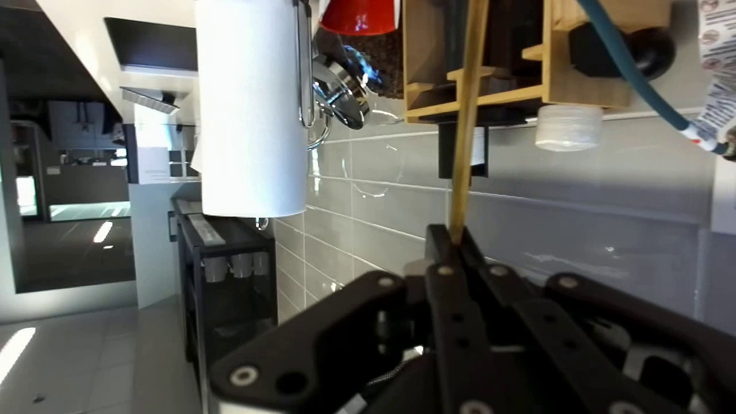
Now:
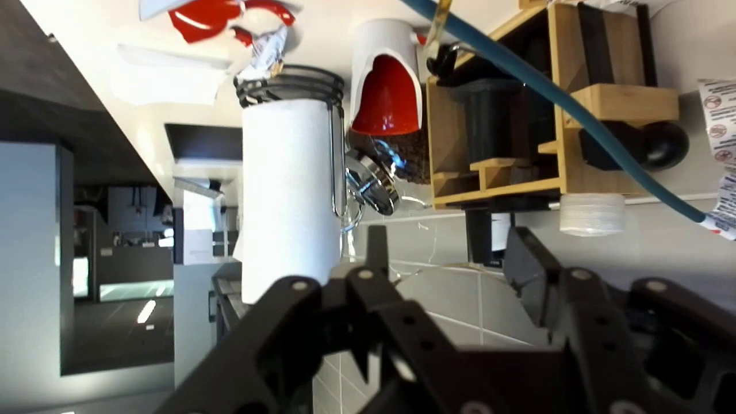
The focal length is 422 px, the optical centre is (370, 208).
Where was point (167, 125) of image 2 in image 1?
[107, 20]
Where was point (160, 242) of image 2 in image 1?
[112, 162]
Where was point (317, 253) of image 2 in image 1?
[284, 164]
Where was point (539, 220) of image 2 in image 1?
[512, 137]
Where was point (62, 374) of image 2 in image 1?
[17, 291]
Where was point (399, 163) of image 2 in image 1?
[370, 73]
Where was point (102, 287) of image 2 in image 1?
[52, 207]
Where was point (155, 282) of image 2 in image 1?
[110, 202]
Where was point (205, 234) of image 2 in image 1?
[161, 153]
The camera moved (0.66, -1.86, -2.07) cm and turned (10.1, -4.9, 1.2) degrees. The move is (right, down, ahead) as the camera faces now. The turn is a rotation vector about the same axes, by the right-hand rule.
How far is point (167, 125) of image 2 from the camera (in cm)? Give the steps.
Same point in image 1: (107, 20)
Lens distortion: small
Corrected for the turn = (107, 20) rotated by (-10.1, 4.9, -1.2) degrees = (165, 114)
Shift in y = 114 - 125 = -11 px
Pixels from centre = 114 - 208 = -94 px
Depth = (focal length · move down - pixels from centre · move ahead) / shift = (422 · (-1.86) - (-94) · (-2.07)) / (-11) = (-784.92 - 194.58) / (-11) = -979.5 / (-11) = 89.0 cm
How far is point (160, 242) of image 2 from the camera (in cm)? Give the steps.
Same point in image 1: (112, 162)
Lens distortion: small
Corrected for the turn = (112, 162) rotated by (-10.1, 4.9, -1.2) degrees = (160, 242)
Shift in x = 160 - 160 = 0 px, too small to triangulate
Estimated depth ≈ 556.7 cm
